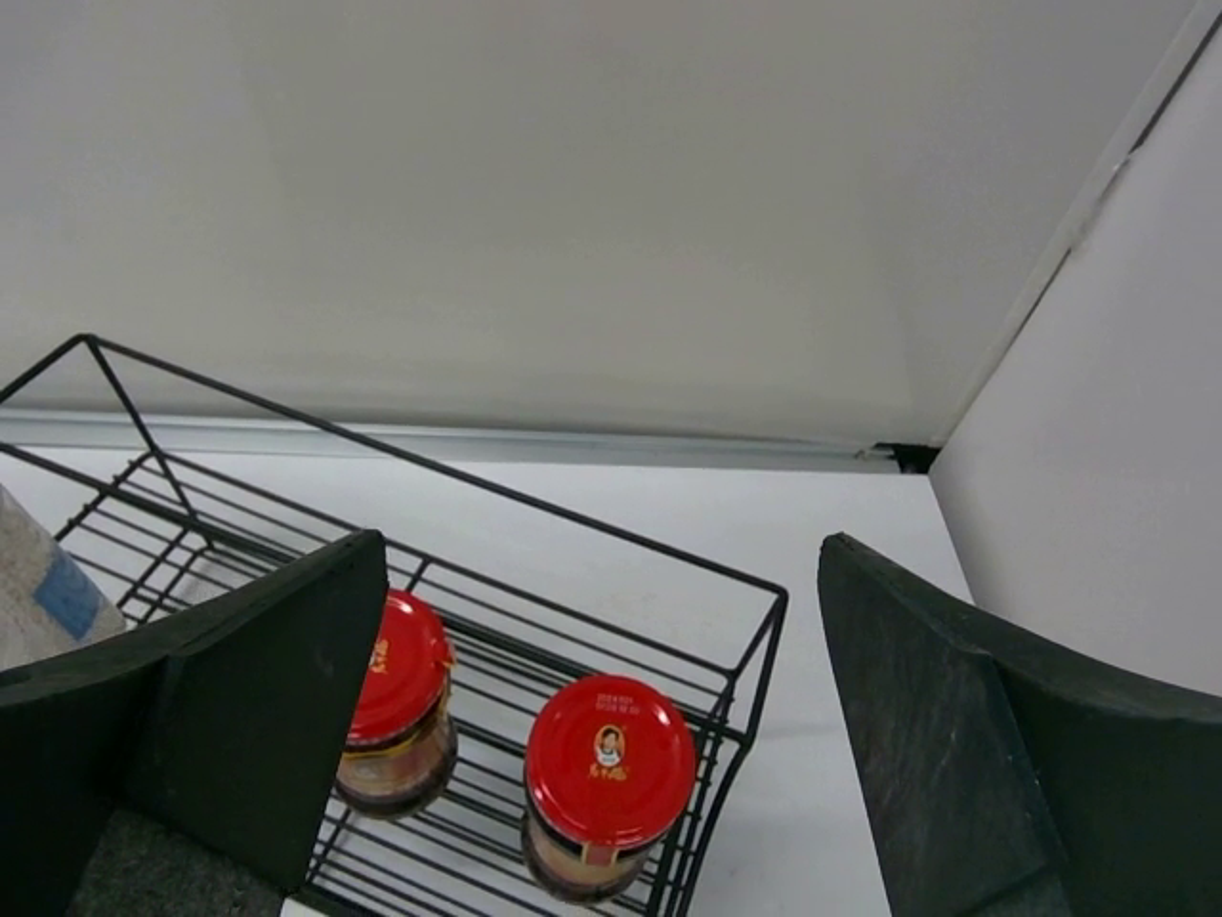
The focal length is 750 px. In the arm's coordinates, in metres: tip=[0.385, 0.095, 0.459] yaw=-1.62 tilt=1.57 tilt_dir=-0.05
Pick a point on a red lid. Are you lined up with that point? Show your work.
Red lid: at (608, 749)
Going straight down, the gripper lands at: (573, 795)
Offset right in the image ~ 0.013 m
Offset up in the image ~ 0.018 m
Image right, in the arm's axes = (cos(yaw), sin(yaw)) = (cos(-1.62), sin(-1.62)) = (-0.049, -0.999)
Image up, in the arm's axes = (-sin(yaw), cos(yaw)) = (0.999, -0.049)
Move = offset right * image right + offset up * image up = 0.013 * (-0.049, -0.999) + 0.018 * (0.999, -0.049) = (0.017, -0.014) m
New position = tip + move = (0.385, 0.095) + (0.017, -0.014) = (0.402, 0.081) m
Distance to move = sqrt(0.017**2 + (-0.014)**2) = 0.022 m
Lined up (within 0.02 m)? 0.022 >= 0.02, so no
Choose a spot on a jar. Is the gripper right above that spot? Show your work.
Jar: at (401, 749)
Going straight down, the gripper lands at: (573, 795)
Offset right in the image ~ -0.071 m
Offset up in the image ~ 0.023 m
Image right, in the arm's axes = (cos(yaw), sin(yaw)) = (cos(-1.62), sin(-1.62)) = (-0.049, -0.999)
Image up, in the arm's axes = (-sin(yaw), cos(yaw)) = (0.999, -0.049)
Move = offset right * image right + offset up * image up = -0.071 * (-0.049, -0.999) + 0.023 * (0.999, -0.049) = (0.026, 0.070) m
New position = tip + move = (0.385, 0.095) + (0.026, 0.070) = (0.411, 0.165) m
Distance to move = sqrt(0.026**2 + 0.070**2) = 0.075 m
Lined up (within 0.02 m)? 0.075 >= 0.02, so no
